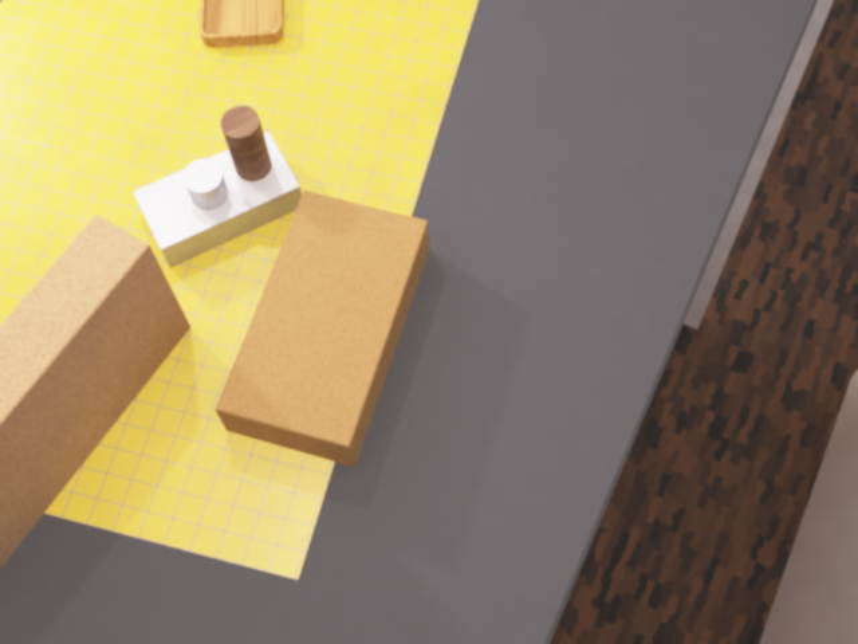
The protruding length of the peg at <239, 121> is 46 mm.
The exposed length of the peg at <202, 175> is 20 mm.
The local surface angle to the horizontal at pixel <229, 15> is 0°.
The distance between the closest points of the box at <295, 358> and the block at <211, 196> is 10 mm.
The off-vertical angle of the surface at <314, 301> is 90°.
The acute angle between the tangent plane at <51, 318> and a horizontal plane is 0°.
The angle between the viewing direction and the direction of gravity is 25°.
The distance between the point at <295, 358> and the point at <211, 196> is 115 mm.
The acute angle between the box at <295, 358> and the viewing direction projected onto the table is 21°.
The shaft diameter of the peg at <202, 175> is 22 mm.
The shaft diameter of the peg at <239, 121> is 22 mm.
